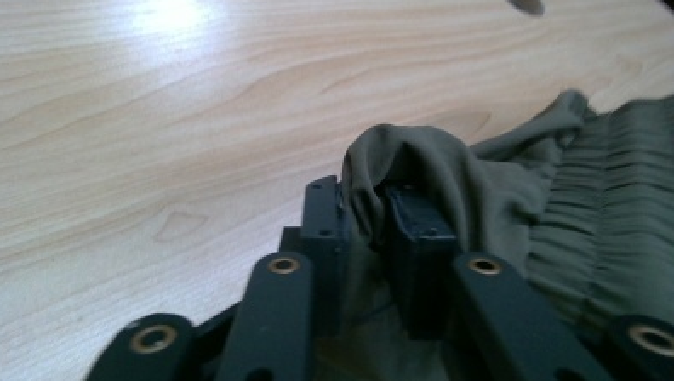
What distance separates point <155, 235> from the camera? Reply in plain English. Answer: Somewhere near 5.6 in.
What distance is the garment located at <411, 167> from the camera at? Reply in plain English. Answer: 4.4 in or so.
